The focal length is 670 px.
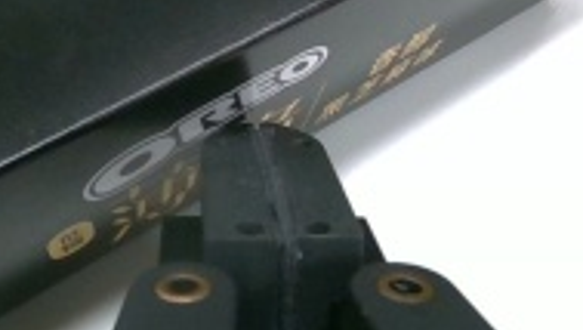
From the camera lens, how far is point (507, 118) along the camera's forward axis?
0.509 feet

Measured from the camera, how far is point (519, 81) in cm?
16.0

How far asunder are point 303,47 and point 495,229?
6.8 cm

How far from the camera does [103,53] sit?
0.081m

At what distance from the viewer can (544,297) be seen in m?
0.140

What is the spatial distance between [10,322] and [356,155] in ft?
0.248

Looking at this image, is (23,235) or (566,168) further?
(566,168)

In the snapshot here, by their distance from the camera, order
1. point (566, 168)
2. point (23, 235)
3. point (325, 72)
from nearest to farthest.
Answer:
point (23, 235) < point (325, 72) < point (566, 168)

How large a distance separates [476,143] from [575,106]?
0.027m

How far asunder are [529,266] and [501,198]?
0.048 ft

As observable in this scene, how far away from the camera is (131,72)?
80mm

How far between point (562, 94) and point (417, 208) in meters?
0.048

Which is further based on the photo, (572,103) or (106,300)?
(572,103)

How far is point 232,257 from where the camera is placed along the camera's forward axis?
7.8 cm

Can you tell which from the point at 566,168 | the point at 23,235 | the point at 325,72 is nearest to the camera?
the point at 23,235

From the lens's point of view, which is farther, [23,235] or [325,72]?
[325,72]

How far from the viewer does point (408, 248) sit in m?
0.137

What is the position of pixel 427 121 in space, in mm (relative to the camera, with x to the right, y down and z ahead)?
(29, -9, 150)

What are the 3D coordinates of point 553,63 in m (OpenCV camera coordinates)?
(0.060, -0.024, 0.164)

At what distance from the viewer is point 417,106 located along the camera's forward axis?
15.2 centimetres

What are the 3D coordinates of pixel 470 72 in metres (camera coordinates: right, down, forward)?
(0.040, -0.021, 0.158)

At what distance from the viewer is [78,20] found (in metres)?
0.082
